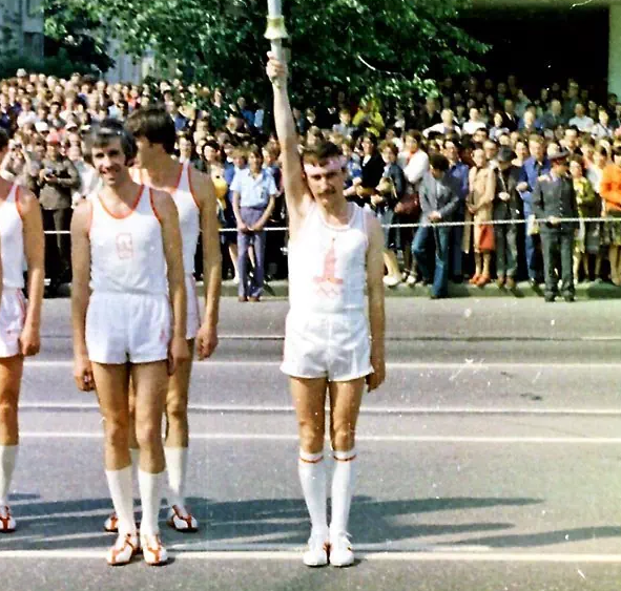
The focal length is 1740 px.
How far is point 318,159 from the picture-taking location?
7.66m

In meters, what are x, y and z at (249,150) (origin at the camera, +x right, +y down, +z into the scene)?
(-0.74, -1.77, 21.21)

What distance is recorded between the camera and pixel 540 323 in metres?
18.6

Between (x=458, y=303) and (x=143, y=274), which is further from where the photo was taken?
(x=458, y=303)

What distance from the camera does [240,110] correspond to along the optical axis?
2442cm

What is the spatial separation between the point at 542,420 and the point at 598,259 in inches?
400

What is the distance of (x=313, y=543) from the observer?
25.4 ft

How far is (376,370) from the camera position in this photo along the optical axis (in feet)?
25.6

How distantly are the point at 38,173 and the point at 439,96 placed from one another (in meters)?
6.99

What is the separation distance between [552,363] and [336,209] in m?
7.60

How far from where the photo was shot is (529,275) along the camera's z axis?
70.8ft

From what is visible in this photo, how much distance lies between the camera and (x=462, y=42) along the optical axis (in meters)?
25.1

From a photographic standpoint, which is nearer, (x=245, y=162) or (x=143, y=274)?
(x=143, y=274)

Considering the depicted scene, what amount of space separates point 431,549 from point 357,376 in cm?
92

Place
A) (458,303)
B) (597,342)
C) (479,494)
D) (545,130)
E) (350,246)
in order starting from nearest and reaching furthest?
(350,246)
(479,494)
(597,342)
(458,303)
(545,130)

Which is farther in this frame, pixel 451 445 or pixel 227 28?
pixel 227 28

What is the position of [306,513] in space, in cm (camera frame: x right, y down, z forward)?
(-2, 109, 870)

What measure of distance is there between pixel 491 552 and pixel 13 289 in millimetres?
2586

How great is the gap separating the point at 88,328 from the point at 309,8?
52.5 feet

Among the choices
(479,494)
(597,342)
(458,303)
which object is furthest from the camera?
(458,303)

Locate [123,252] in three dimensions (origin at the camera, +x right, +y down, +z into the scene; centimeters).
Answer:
(-83, -19, 769)

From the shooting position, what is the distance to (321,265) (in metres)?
7.72

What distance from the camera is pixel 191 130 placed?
23276 millimetres
